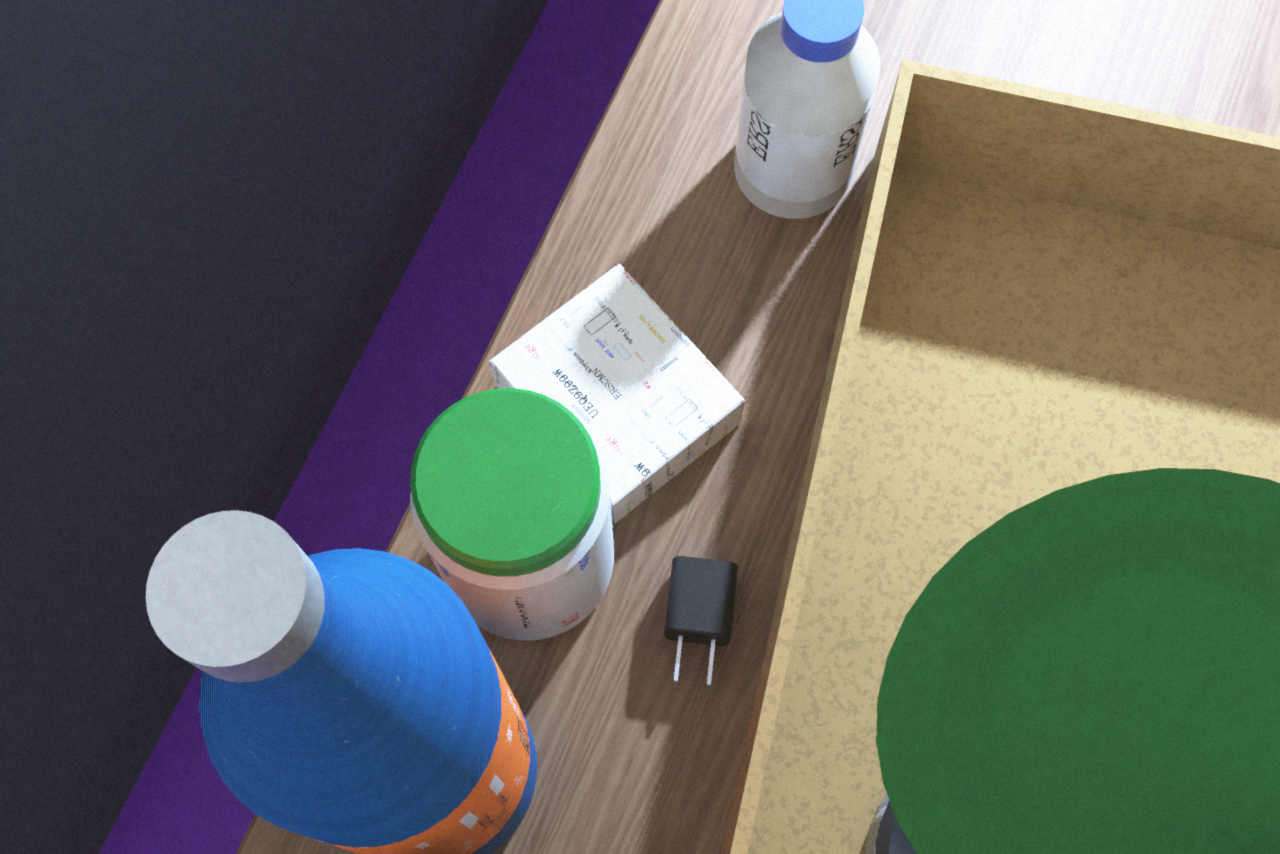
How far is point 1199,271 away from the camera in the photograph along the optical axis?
62.2cm

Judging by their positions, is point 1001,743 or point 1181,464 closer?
point 1001,743

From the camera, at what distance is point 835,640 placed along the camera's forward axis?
0.569 m

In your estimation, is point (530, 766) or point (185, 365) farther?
point (185, 365)

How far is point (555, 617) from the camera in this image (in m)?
0.538

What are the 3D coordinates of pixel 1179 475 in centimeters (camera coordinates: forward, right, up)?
(44.0, 16.4, -1.5)

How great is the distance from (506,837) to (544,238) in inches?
9.96

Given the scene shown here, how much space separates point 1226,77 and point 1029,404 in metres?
0.191

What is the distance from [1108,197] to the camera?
24.43 inches

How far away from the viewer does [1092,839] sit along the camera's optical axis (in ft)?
1.623

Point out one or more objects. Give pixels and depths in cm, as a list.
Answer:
- bottle [805, 106]: 55.5 cm
- plug [700, 604]: 55.5 cm

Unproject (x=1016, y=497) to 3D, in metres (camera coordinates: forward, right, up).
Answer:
(0.589, 0.153, -0.029)

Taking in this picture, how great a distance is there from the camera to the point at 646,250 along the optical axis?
0.630m

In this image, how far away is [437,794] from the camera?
1.214 ft

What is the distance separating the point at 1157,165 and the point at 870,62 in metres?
0.130

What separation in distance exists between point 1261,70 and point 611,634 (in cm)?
39.2

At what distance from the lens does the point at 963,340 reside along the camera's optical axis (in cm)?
61.2

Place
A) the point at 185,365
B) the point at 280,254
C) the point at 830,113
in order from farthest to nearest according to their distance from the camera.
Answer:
1. the point at 280,254
2. the point at 185,365
3. the point at 830,113
